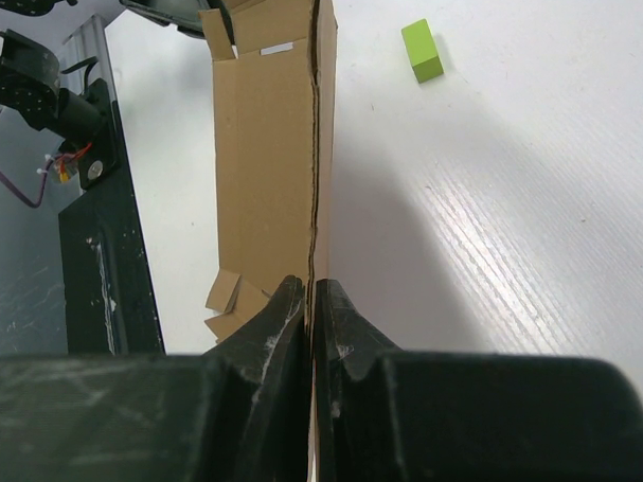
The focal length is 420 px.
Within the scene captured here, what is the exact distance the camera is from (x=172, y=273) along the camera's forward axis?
1.486 ft

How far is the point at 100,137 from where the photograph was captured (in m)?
0.590

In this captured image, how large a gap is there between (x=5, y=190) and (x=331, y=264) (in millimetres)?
628

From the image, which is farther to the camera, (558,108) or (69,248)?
(69,248)

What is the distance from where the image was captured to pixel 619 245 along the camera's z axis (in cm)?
28.1

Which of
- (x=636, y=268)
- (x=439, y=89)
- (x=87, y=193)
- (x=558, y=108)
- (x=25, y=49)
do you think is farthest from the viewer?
(x=87, y=193)

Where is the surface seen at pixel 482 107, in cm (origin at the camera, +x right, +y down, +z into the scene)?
(13.9, -11.5, 35.7)

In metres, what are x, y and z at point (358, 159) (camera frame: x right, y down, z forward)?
(0.035, -0.077, 0.395)

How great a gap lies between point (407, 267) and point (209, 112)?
32.9cm

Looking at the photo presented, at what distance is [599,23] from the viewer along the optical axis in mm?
337

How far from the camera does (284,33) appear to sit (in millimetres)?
264

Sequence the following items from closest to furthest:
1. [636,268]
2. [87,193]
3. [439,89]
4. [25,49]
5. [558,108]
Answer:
[636,268] < [558,108] < [439,89] < [25,49] < [87,193]

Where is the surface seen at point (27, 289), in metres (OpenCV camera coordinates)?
(-0.403, 0.067, 0.561)

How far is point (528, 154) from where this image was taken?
12.88 inches

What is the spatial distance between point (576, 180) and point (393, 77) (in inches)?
7.68

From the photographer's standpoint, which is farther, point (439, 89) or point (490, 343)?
point (439, 89)

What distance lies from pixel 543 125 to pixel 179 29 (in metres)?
0.351

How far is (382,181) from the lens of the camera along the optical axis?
37.5 cm

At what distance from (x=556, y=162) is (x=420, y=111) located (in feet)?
0.414

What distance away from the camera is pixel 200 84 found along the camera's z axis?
1.782 feet

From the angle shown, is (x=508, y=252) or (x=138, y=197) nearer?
(x=508, y=252)

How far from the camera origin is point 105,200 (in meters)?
0.547

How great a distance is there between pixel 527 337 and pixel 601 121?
17.3 cm
